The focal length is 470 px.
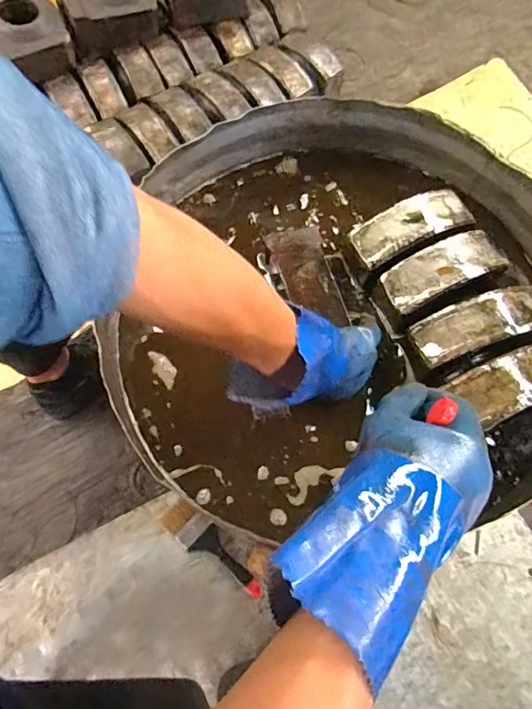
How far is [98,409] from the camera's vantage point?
87.6 centimetres

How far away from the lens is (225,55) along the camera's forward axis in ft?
3.637

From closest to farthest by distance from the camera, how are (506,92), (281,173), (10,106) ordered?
(10,106), (281,173), (506,92)

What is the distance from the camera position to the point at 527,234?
2.097 ft

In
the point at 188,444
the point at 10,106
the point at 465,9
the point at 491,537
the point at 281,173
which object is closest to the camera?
the point at 10,106

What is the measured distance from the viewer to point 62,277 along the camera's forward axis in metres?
0.231

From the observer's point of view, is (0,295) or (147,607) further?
(147,607)

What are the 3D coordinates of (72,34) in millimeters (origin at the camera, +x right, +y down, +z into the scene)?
(-399, -657, 1019)

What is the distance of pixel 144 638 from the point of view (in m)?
0.734

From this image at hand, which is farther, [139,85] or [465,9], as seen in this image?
[465,9]

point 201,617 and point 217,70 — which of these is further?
point 217,70

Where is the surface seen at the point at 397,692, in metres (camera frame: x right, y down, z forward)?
(0.214, 0.550, 0.735)

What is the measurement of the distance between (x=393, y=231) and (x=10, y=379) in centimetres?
79.3

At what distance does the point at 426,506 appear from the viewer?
10.38 inches

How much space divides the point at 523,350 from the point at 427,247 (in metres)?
0.163

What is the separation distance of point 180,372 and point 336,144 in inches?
16.01

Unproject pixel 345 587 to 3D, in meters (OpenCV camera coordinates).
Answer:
(0.041, 0.120, 0.235)

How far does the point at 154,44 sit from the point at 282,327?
0.972m

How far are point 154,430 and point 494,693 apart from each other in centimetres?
71.4

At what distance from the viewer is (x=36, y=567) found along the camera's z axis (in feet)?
2.545

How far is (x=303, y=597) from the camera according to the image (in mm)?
231

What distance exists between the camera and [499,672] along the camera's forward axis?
752mm

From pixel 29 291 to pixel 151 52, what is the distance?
1.025 metres
